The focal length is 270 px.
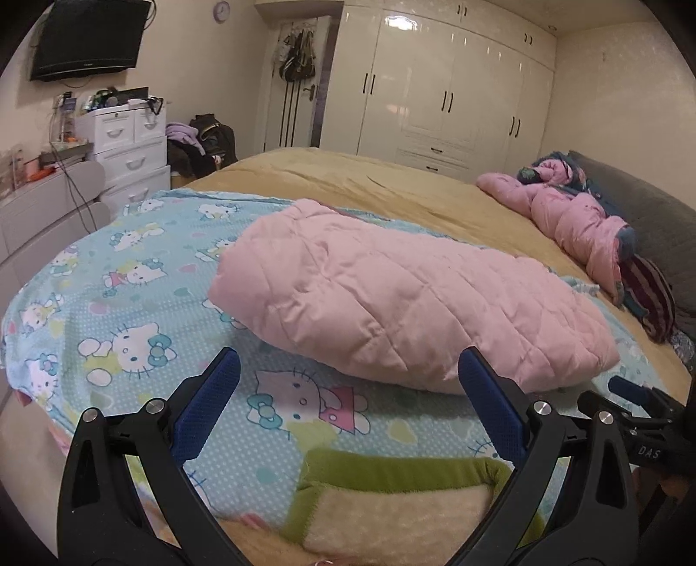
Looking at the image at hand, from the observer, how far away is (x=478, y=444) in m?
0.217

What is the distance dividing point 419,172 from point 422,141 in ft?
3.793

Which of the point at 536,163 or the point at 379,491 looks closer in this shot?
the point at 379,491

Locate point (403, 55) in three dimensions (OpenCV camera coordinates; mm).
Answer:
(555, -2174, 1915)

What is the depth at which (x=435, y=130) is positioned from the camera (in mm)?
2319

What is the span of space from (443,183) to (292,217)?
4.487 ft

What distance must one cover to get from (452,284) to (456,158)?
105.73 inches

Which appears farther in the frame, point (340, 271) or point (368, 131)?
point (368, 131)

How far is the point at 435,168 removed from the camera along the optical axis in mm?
2538

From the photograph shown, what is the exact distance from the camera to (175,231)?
466 millimetres

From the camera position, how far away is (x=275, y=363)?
0.905 ft

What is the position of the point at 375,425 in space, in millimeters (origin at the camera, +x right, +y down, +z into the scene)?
(28, 145, 235)

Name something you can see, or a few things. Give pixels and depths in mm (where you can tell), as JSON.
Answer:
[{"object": "black flat television", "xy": [91, 39]}, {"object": "folded pink quilted garment", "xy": [404, 304], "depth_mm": 255}, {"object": "small round purple clock", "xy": [222, 11]}, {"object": "tan blanket", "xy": [391, 186]}, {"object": "grey padded headboard", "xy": [643, 204]}]

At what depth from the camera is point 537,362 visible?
9.69 inches

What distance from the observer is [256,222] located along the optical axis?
274 millimetres

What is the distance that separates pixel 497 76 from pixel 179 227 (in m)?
3.059

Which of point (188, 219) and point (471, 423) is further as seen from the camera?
point (188, 219)

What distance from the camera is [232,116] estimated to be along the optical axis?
2359 millimetres
